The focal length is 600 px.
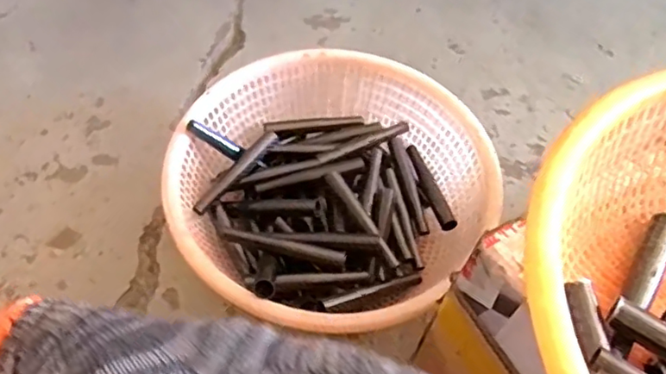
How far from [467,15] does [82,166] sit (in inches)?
27.49

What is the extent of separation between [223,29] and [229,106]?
282 millimetres

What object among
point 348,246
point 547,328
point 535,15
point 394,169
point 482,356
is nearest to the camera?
point 547,328

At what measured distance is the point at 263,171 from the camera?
0.806 m

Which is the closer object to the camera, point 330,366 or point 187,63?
point 330,366

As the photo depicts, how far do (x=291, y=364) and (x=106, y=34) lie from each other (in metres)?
0.935

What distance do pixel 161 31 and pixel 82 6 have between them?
163mm

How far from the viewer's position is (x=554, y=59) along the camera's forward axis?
1.058 m

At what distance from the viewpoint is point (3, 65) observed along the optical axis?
948mm

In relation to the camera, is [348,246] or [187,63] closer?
[348,246]

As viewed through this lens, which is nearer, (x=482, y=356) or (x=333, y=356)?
(x=333, y=356)

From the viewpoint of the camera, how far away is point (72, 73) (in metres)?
0.949

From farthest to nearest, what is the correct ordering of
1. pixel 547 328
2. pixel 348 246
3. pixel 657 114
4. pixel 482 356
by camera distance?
pixel 348 246 → pixel 482 356 → pixel 657 114 → pixel 547 328

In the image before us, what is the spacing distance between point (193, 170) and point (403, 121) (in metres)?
0.307

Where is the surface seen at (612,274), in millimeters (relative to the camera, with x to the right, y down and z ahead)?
(224, 70, 480)

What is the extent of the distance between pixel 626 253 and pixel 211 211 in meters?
0.485

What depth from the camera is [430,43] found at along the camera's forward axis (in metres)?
1.048

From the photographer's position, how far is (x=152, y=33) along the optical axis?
101.0 cm

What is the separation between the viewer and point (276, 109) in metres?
0.867

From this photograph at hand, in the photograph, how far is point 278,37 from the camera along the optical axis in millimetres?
1026

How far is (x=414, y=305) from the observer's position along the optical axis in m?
0.646

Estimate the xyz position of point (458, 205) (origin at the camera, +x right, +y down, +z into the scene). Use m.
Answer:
(0.169, 0.025, 0.806)

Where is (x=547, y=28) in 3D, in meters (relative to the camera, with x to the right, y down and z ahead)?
(0.392, -0.291, 1.092)
